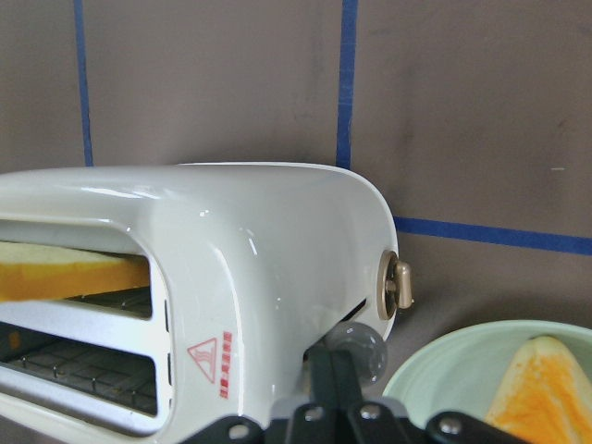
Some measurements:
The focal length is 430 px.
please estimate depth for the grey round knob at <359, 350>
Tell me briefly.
I'd estimate 15 cm.
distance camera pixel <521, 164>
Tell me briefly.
About 24 cm from the camera.
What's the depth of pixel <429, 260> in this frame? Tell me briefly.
The camera is 28 cm from pixel <429, 260>.
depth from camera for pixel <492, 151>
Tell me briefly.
25 cm, roughly.
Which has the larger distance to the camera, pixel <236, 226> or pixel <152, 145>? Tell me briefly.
Pixel <152, 145>.
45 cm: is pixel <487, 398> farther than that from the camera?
No
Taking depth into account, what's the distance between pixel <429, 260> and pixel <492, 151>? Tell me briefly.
Looks like 8 cm.
